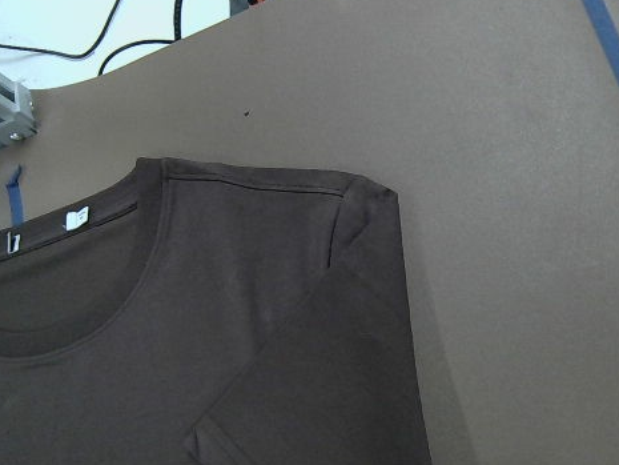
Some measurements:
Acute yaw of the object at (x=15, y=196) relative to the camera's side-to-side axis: 83°
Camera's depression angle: 63°
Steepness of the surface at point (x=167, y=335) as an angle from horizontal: 0°
